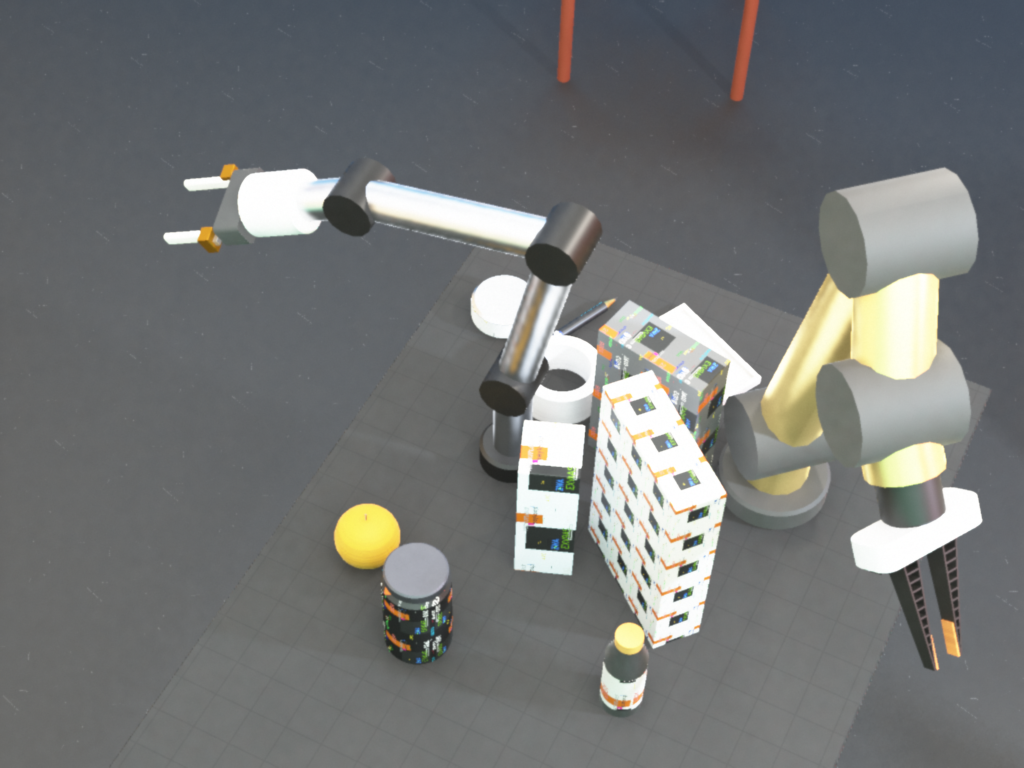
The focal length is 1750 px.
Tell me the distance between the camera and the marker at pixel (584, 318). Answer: roughly 2.26 m
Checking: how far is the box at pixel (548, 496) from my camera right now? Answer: roughly 1.91 m
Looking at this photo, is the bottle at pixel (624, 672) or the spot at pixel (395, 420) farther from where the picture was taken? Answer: the spot at pixel (395, 420)
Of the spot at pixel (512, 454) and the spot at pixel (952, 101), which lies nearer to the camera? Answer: the spot at pixel (512, 454)
